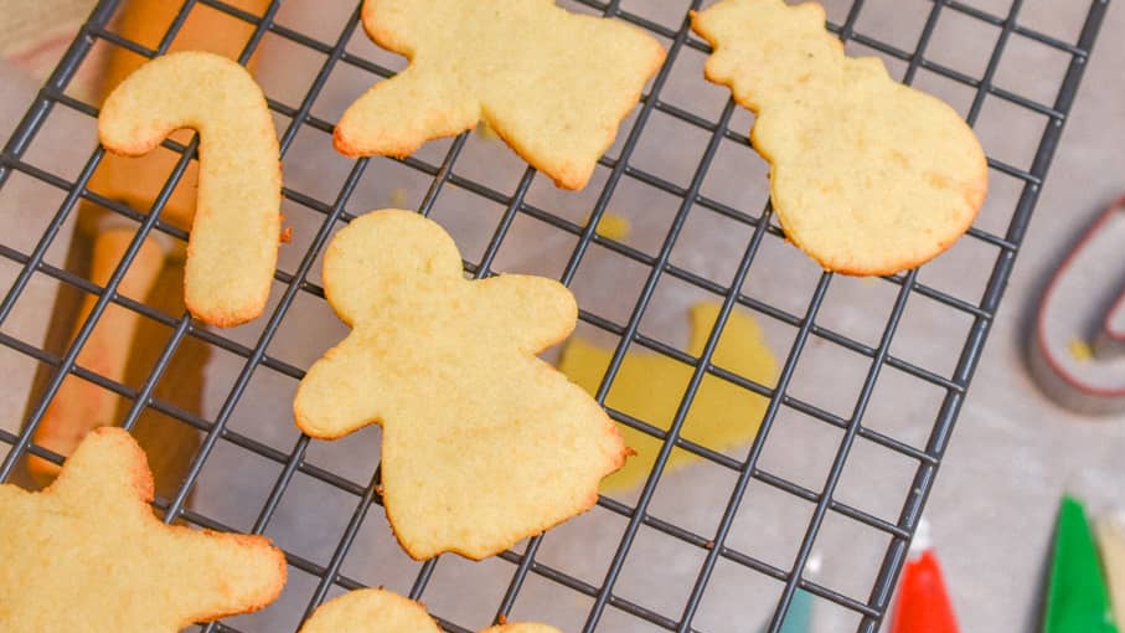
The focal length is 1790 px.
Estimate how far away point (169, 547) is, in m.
0.379
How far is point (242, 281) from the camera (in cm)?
40.0
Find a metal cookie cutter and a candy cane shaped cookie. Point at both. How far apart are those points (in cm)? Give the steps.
Metal cookie cutter: at (1107, 335), depth ≈ 52.2 cm
Candy cane shaped cookie: at (222, 174), depth ≈ 40.6 cm
Gap across the image ≈ 23.5 cm
Depth gap = 52.2 − 40.6 = 11.6 cm
Total distance = √(gap across the image² + depth gap²) = √(23.5² + 11.6²) = 26.2 cm
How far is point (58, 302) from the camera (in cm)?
48.1
